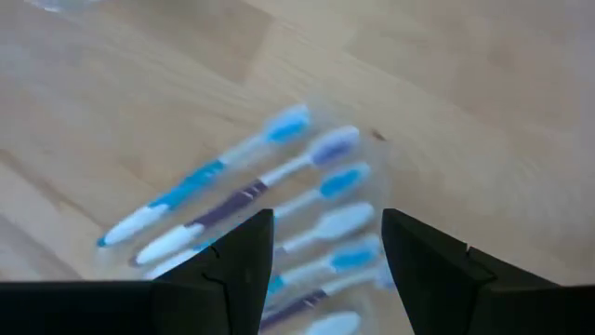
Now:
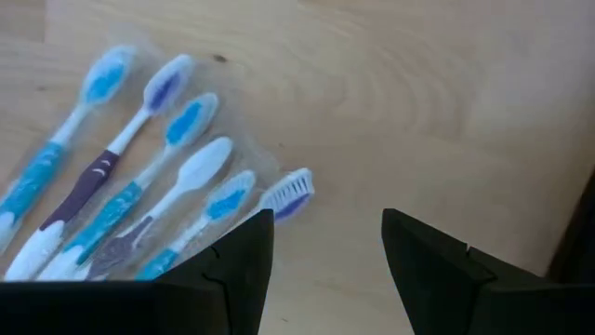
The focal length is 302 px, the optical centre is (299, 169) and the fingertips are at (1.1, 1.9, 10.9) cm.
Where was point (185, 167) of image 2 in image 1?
[325, 216]
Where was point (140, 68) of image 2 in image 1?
[316, 127]
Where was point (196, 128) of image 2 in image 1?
[346, 188]
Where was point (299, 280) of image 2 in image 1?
out of view
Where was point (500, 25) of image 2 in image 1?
out of view
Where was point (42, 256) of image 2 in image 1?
[172, 248]
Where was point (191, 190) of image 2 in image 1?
[323, 237]
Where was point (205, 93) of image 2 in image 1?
[362, 162]
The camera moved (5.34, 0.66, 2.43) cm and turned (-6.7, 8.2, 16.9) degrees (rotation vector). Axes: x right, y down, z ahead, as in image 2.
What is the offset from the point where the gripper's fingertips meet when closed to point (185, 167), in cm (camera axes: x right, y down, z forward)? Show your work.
Same point in image 1: (325, 216)
Lens distortion: small
With the camera's turn undone = (325, 216) rotated by (6.7, -8.2, -16.9) degrees = (289, 178)
Parallax in x = 289 − 185 = 104 px
Pixels from centre = 289 − 299 = -10 px
Depth = (focal length × move right − pixels from centre × move ahead) / parallax = (302 × 5.34 − (-10) × 2.43) / 104 = (1612.68 − (-24.3)) / 104 = 1636.98 / 104 = 15.7 cm
Right of the camera = (x − centre x) × depth / focal length = (185 − 299) × 15.7 / 302 = -5.9 cm
Down from the camera = (y − centre y) × depth / focal length = (167 − 169) × 15.7 / 302 = -0.1 cm
Offset = (right, down, depth) − fingertips = (-5.9, -0.1, 15.7) − (1.1, 1.9, 10.9) = (-7.0, -2.0, 4.8) cm
If I closed now, would that point be between the fingertips? no
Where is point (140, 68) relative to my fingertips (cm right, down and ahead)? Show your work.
Same point in image 1: (316, 127)
Lens distortion: small
With the camera's turn undone = (316, 127) rotated by (6.7, -8.2, -16.9) degrees = (255, 94)
Parallax in x = 255 − 140 = 115 px
Pixels from centre = 255 − 299 = -44 px
Depth = (focal length × move right − pixels from centre × move ahead) / parallax = (302 × 5.34 − (-44) × 2.43) / 115 = (1612.68 − (-106.92)) / 115 = 1719.6 / 115 = 15.0 cm
Right of the camera = (x − centre x) × depth / focal length = (140 − 299) × 15.0 / 302 = -7.9 cm
Down from the camera = (y − centre y) × depth / focal length = (68 − 169) × 15.0 / 302 = -5.0 cm
Offset = (right, down, depth) − fingertips = (-7.9, -5.0, 15.0) − (1.1, 1.9, 10.9) = (-9.0, -6.9, 4.1) cm
If I closed now, would that point be between the fingertips? no
